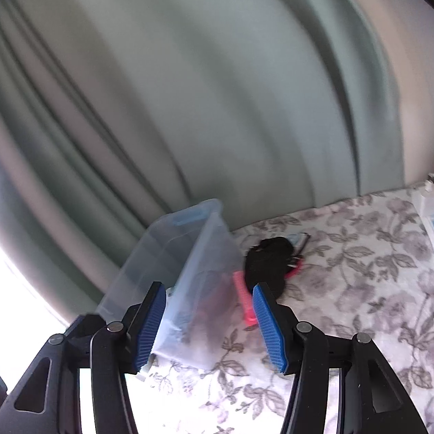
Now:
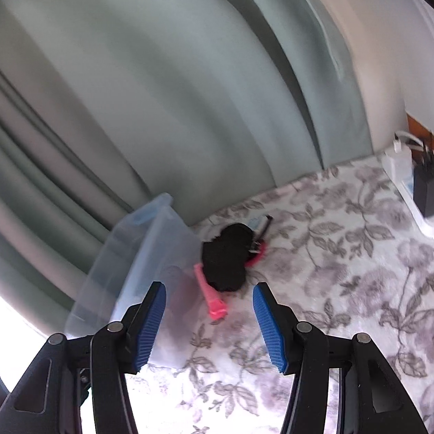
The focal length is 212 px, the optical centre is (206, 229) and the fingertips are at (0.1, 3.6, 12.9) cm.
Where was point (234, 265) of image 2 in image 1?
[274, 277]
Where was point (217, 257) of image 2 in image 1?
[260, 268]
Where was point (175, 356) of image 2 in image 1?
[206, 357]
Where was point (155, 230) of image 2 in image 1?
[206, 235]
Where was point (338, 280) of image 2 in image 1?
[366, 299]
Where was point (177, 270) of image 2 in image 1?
[213, 275]
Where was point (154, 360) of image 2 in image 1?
[183, 360]
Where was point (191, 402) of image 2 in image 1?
[217, 403]
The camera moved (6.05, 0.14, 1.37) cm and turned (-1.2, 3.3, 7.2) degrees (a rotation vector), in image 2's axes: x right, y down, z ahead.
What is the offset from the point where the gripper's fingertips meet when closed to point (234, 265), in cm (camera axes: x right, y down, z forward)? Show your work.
Match in image 1: (274, 277)
Lens distortion: too large to triangulate
Depth ≈ 32.1 cm
Right of the camera ≈ 4.3 cm
Down from the camera ≈ 5.6 cm
Offset = (right, down, depth) - fingertips = (4.3, 5.6, 32.1) - (0.1, 3.6, 12.9) = (4.2, 2.0, 19.2) cm
If I closed now, would that point be between the fingertips? no
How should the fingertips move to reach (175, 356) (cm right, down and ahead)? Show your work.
Match in image 1: (206, 357)
Lens distortion: too large to triangulate
Depth ≈ 29.5 cm
Right of the camera ≈ -5.1 cm
Down from the camera ≈ 20.4 cm
Offset = (right, down, depth) - fingertips = (-5.1, 20.4, 29.5) - (0.1, 3.6, 12.9) = (-5.2, 16.8, 16.6) cm
If I closed now, would that point be between the fingertips? no
